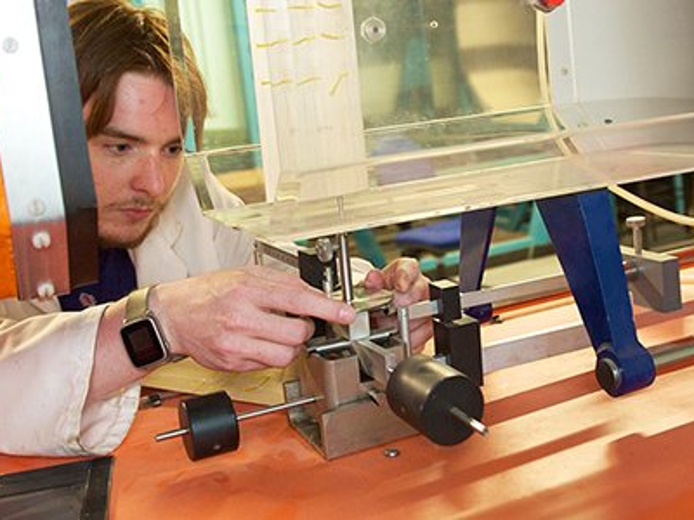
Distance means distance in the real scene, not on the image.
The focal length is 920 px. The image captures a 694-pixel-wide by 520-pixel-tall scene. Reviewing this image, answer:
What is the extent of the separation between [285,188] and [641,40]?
50 centimetres

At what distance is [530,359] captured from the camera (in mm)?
1083

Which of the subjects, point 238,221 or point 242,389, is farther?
point 242,389

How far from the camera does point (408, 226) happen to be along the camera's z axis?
3.90 meters

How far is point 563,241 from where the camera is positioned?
3.47 ft

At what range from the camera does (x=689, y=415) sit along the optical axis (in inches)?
38.8

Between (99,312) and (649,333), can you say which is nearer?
(99,312)

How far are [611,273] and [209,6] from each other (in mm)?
522

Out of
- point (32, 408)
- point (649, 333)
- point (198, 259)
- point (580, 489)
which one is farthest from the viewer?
point (198, 259)

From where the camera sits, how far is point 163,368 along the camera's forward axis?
4.16 feet

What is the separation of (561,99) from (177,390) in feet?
2.02

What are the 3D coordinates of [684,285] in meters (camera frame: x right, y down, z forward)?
(0.54, 0.04, 1.48)

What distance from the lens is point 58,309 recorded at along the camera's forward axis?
145 cm

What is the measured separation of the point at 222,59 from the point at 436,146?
247 mm

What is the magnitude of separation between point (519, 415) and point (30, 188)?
611 millimetres

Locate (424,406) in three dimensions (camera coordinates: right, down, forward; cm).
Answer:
(7, 12, 79)

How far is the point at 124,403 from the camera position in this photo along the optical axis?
1.07 m

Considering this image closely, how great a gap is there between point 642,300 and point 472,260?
27 cm

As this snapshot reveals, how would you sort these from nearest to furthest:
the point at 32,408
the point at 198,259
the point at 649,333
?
the point at 32,408 < the point at 649,333 < the point at 198,259

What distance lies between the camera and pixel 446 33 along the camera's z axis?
0.96m

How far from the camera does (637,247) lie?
4.65 feet

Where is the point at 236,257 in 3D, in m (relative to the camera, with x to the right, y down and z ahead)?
(-0.21, 0.00, 1.77)

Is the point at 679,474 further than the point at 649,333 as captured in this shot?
No
